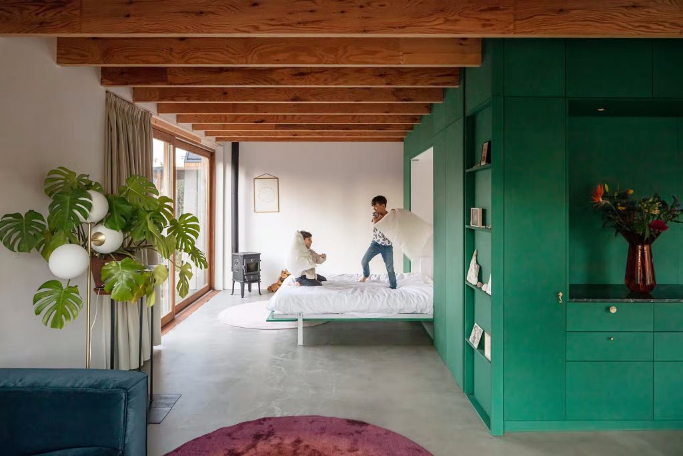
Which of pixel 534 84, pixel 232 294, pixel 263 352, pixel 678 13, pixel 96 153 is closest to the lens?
pixel 678 13

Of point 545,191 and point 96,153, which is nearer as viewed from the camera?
point 545,191

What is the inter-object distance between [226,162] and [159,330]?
3.94 metres

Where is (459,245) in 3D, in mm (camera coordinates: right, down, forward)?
(964, 142, 3934)

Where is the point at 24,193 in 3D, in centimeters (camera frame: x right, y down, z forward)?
(-195, -21, 296)

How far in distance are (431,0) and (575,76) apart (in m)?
1.19

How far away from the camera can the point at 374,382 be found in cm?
408

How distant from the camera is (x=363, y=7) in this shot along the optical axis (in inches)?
99.4

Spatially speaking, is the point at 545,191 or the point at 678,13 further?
the point at 545,191

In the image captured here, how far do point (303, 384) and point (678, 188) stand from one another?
330 centimetres

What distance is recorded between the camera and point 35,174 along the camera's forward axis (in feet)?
10.1

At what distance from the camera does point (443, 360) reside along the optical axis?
461 cm

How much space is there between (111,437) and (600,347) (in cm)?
288

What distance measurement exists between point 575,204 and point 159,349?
13.7 feet

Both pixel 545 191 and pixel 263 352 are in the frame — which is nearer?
pixel 545 191

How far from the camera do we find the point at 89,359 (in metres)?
2.92

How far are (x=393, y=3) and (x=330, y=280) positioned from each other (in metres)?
4.32

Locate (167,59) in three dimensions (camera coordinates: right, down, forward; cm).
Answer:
(-117, -113, 323)

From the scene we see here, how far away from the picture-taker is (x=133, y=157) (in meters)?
4.43

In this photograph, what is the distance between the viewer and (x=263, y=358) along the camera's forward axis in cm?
470

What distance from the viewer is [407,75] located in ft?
12.8

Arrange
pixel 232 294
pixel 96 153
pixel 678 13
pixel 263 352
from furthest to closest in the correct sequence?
pixel 232 294
pixel 263 352
pixel 96 153
pixel 678 13

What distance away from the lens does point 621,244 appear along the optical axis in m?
3.62
